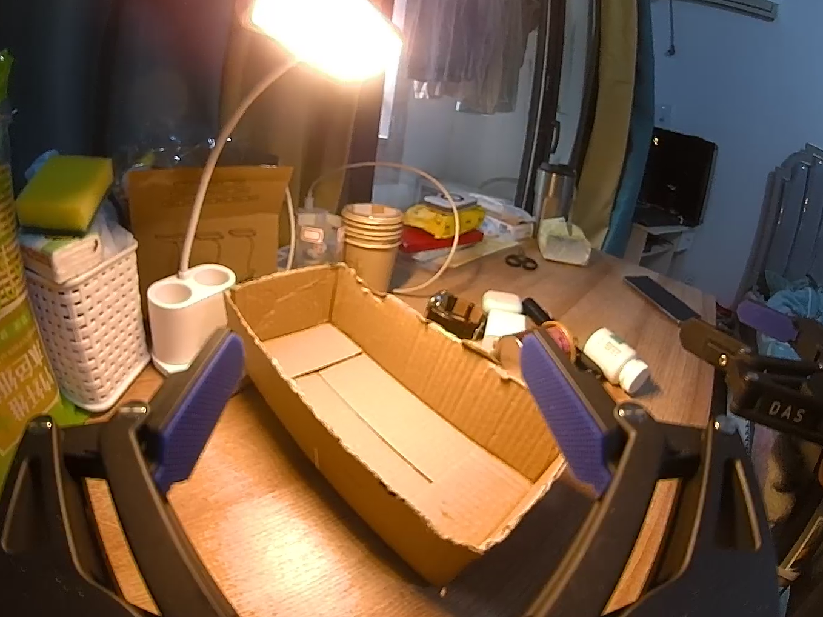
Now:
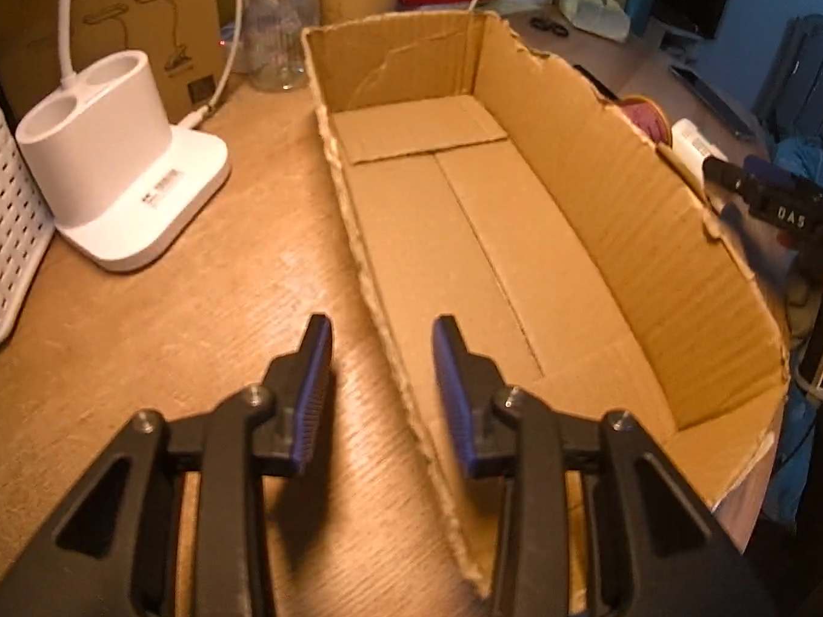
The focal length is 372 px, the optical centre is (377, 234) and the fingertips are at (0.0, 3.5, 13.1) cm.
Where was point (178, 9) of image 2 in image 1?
[254, 245]
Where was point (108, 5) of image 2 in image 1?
[212, 231]
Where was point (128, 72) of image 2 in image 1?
[223, 283]
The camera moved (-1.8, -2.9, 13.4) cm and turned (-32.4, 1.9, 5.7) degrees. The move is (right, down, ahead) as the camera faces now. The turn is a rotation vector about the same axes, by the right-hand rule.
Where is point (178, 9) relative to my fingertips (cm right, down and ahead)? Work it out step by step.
Same point in image 1: (254, 245)
Lens distortion: too large to triangulate
Depth: about 18.3 cm
Right of the camera: about -12.9 cm
Down from the camera: about -14.6 cm
From the fingertips = (right, down, depth) - fingertips = (-12.9, -14.6, 18.3) - (0.0, 3.5, 13.1) = (-12.9, -18.1, 5.2) cm
Between the fingers? no
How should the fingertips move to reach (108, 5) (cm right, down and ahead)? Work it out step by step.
Same point in image 1: (212, 231)
Lens distortion: too large to triangulate
Depth: about 14.6 cm
Right of the camera: about -16.1 cm
Down from the camera: about -13.7 cm
From the fingertips = (right, down, depth) - fingertips = (-16.1, -13.7, 14.6) - (0.0, 3.5, 13.1) = (-16.1, -17.2, 1.5) cm
Between the fingers? no
